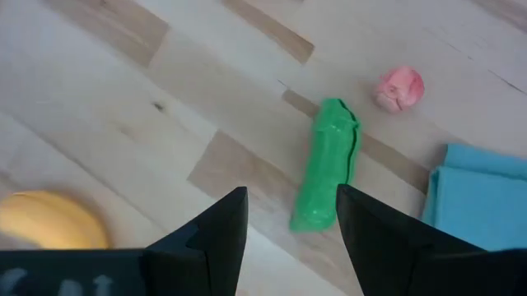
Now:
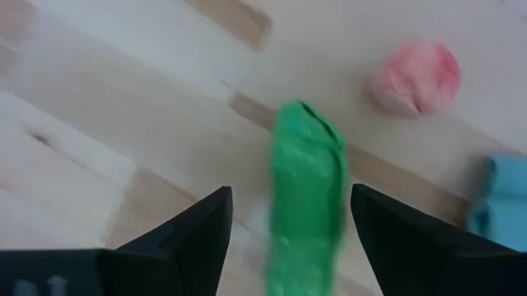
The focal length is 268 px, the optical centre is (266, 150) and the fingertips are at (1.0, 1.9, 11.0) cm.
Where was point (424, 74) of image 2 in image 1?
[402, 86]
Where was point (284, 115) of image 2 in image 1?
[325, 105]
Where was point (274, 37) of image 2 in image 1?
[315, 56]
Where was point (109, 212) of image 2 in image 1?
[195, 158]
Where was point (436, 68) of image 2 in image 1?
[409, 83]
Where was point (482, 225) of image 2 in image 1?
[435, 182]
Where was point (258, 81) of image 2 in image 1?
[303, 83]
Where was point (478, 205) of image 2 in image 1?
[433, 170]
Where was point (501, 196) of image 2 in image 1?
[448, 165]
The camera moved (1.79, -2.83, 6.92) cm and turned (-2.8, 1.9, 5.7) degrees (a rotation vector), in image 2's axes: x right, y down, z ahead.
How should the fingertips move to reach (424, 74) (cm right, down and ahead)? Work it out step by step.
Match in image 1: (402, 86)
Lens distortion: small
Without the rotation = (402, 86) rotated by (2.8, -1.9, -5.7) degrees = (385, 60)
Shift in x = 385 − 424 = -39 px
Pixels from centre = 385 − 266 = 119 px
Depth = (focal length × move right − pixels from centre × move ahead) / shift = (268 × 1.79 − 119 × 6.92) / (-39) = (479.72 − 823.48) / (-39) = -343.76 / (-39) = 8.8 cm
Right of the camera = (x − centre x) × depth / focal length = (424 − 266) × 8.8 / 268 = 5.2 cm
Down from the camera = (y − centre y) × depth / focal length = (74 − 150) × 8.8 / 268 = -2.5 cm
From the fingertips = (right, down, depth) − fingertips = (5.2, -2.5, 8.8) − (1.0, 1.9, 11.0) = (4.2, -4.4, -2.2) cm
Is that point where the fingertips would close? no
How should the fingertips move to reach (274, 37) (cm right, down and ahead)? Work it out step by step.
Match in image 1: (315, 56)
Lens distortion: small
Without the rotation = (315, 56) rotated by (2.8, -1.9, -5.7) degrees = (296, 37)
Shift in x = 296 − 274 = 22 px
Pixels from centre = 296 − 266 = 30 px
Depth = (focal length × move right − pixels from centre × move ahead) / shift = (268 × 1.79 − 30 × 6.92) / 22 = (479.72 − 207.6) / 22 = 272.12 / 22 = 12.4 cm
Right of the camera = (x − centre x) × depth / focal length = (274 − 266) × 12.4 / 268 = 0.4 cm
Down from the camera = (y − centre y) × depth / focal length = (37 − 150) × 12.4 / 268 = -5.2 cm
From the fingertips = (right, down, depth) − fingertips = (0.4, -5.2, 12.4) − (1.0, 1.9, 11.0) = (-0.6, -7.1, 1.4) cm
Is that point where the fingertips would close? no
